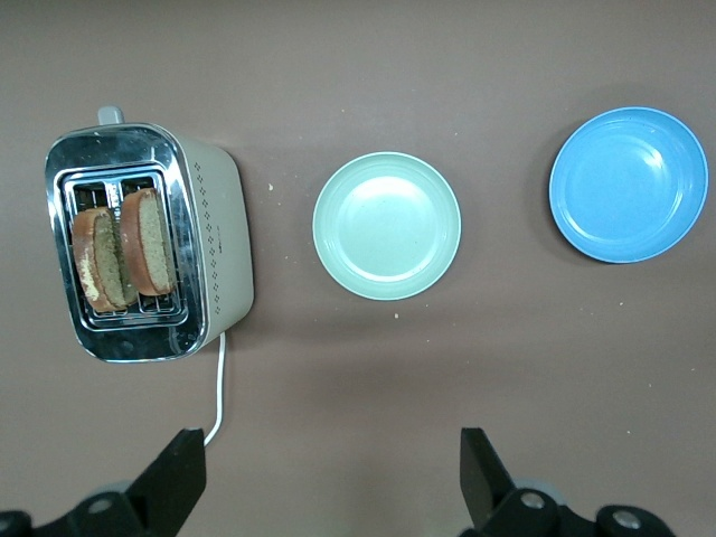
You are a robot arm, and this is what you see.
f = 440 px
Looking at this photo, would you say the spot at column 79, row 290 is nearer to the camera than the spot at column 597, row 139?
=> yes
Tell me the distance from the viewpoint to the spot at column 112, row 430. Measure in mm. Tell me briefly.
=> Depth: 685 mm.
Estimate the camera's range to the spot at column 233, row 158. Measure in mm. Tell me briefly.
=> That's 607 mm.
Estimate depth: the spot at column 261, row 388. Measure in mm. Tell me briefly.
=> 656 mm, roughly.
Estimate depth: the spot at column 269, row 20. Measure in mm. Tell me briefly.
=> Maybe 577 mm.
